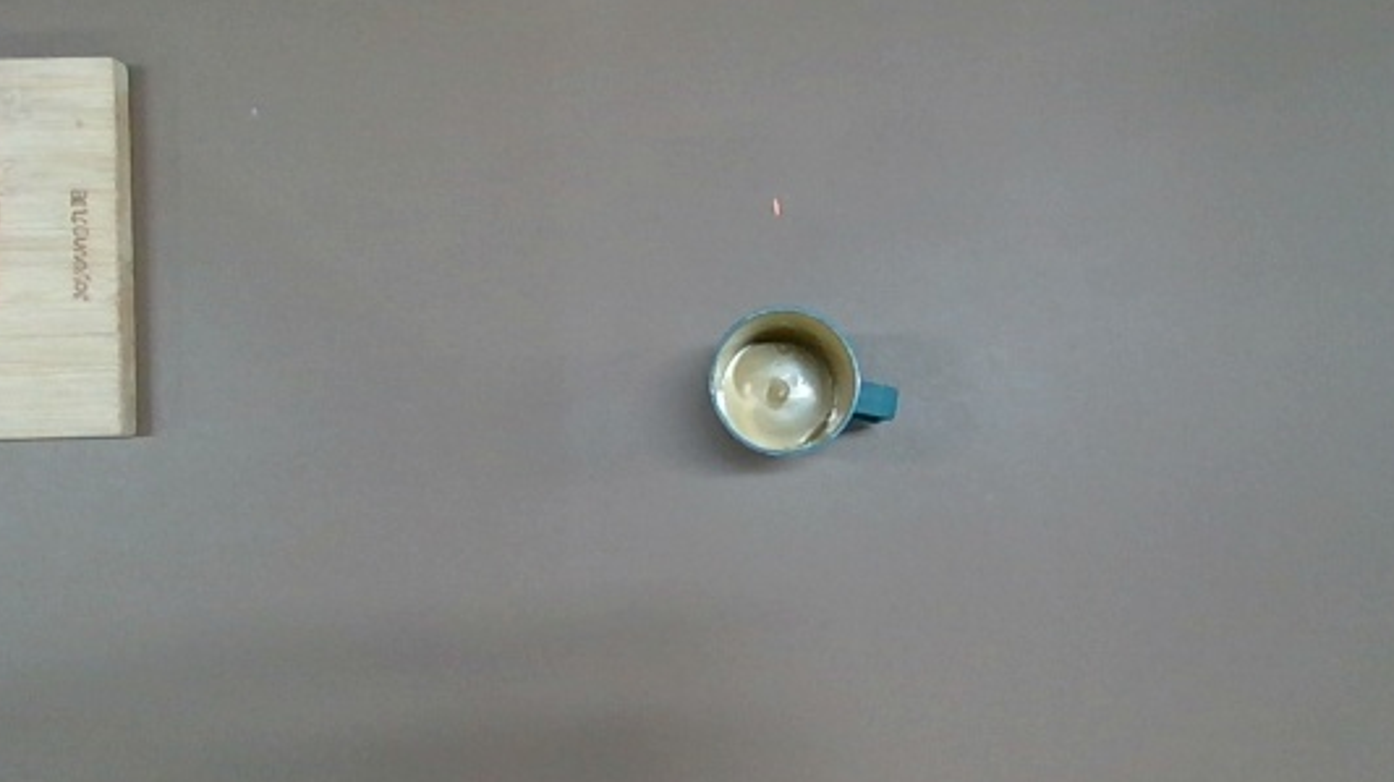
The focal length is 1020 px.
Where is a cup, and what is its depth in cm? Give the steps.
Pixel: (785, 380)
Endpoints: (718, 410), (852, 352)
Size in the image = √((852 − 718)² + (410 − 352)²) = 146 px
True size ≈ 9.1 cm
Depth = focal length × true size ÷ size in the image = 1020 × 9.1 ÷ 146 = 63.6 cm
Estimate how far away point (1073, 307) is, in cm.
65.5
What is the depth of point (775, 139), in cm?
65.4
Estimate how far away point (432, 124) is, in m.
0.651
